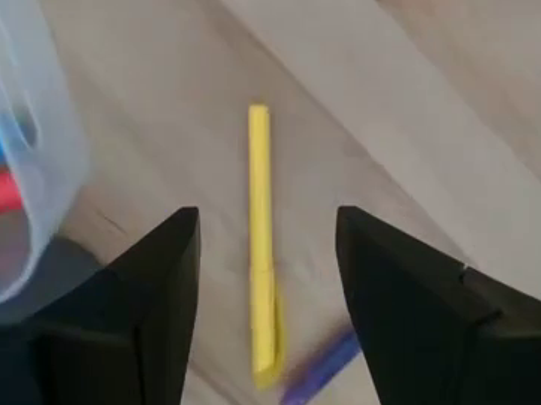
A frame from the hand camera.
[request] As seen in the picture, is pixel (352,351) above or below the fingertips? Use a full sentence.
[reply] Pixel (352,351) appears below the fingertips in the picture.
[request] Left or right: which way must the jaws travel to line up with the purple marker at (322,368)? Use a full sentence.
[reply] Relative to the end effector, the purple marker at (322,368) falls on the right.
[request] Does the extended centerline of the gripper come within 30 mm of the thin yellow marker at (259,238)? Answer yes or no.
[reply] No.
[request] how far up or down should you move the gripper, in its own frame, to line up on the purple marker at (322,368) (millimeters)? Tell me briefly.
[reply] You'd move 125 mm down.
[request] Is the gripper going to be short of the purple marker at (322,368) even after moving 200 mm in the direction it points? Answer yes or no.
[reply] No.
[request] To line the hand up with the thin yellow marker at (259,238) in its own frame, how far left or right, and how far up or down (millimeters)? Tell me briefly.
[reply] Move 4 mm to the right and 59 mm down.
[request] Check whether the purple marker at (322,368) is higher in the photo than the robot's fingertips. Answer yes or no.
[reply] No.
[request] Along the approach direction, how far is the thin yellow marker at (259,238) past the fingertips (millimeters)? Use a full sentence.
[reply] The along-axis distance from the fingertips to the thin yellow marker at (259,238) works out to 97 mm.
